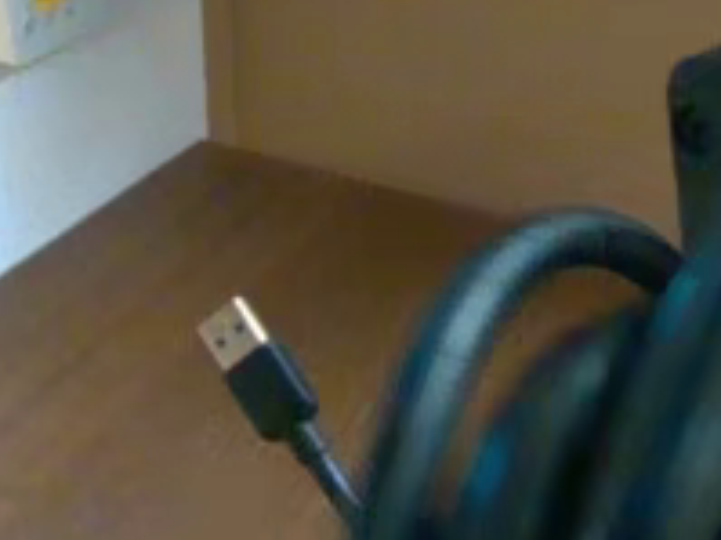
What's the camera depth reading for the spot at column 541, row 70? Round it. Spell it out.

Eighty-eight centimetres

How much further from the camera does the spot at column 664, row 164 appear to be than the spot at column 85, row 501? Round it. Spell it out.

Twenty-one centimetres

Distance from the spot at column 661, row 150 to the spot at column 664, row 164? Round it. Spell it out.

One centimetre

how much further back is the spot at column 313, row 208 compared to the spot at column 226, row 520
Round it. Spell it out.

Thirty centimetres

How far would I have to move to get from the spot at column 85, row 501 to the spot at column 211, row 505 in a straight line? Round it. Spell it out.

Six centimetres

